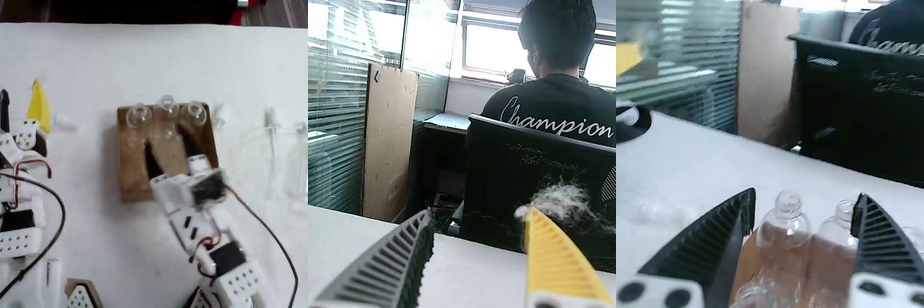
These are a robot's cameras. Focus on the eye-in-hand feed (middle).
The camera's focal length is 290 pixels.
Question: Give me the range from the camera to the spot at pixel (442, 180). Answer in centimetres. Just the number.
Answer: 203.5

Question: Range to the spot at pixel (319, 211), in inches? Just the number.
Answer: 19.0

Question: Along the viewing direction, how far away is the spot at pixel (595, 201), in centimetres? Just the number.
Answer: 54.8

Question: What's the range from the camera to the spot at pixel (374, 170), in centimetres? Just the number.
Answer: 105.2

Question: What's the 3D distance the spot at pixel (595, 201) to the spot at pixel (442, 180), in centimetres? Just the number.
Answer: 154.0

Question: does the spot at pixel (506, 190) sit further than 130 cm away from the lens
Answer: no

